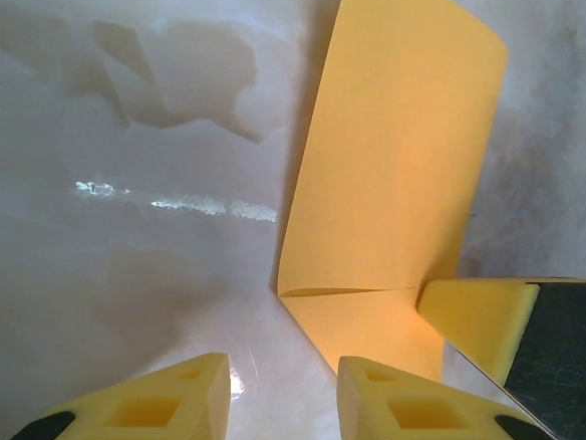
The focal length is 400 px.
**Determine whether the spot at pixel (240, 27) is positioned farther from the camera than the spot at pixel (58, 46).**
Yes.

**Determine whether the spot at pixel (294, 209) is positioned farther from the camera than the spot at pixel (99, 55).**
Yes.

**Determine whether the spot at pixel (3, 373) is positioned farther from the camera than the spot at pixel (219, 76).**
No.

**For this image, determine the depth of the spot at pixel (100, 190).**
Roughly 8.8 centimeters.

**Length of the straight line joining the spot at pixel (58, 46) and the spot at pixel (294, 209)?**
It's about 7.1 centimeters.

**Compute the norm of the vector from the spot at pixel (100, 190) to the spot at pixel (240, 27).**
Just about 5.5 centimeters.

